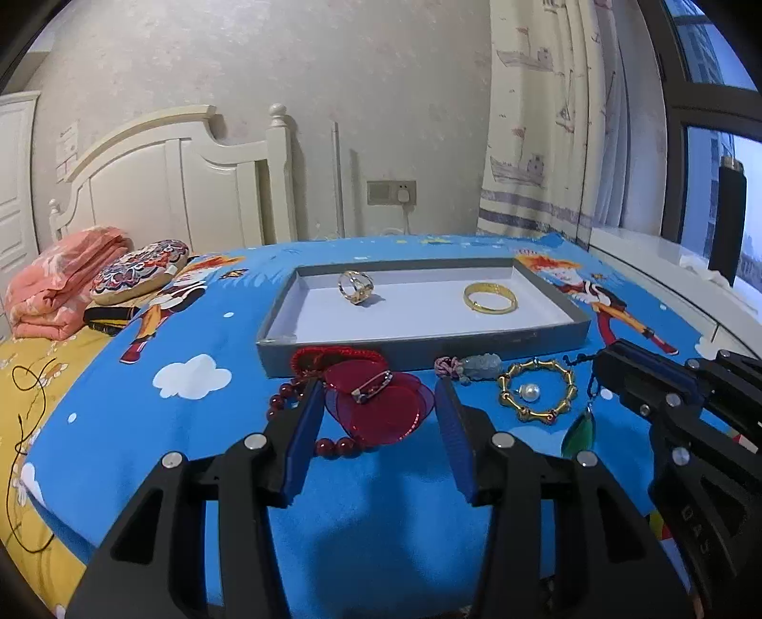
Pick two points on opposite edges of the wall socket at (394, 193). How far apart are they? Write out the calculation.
Actual size ≈ 17.9 cm
Edge pixels: (366, 193), (416, 194)
Apparent size = √((416 - 366)² + (194 - 193)²) = 50 px
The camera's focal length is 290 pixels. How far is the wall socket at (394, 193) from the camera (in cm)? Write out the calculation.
Distance from the camera = focal length × actual size / apparent size = 290 × 17.9 / 50 = 103.8 cm
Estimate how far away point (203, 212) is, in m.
0.928
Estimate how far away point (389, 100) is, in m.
0.831
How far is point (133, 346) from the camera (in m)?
0.256
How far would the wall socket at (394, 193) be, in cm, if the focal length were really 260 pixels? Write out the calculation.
Distance from the camera = focal length × actual size / apparent size = 260 × 17.9 / 50 = 93.1 cm
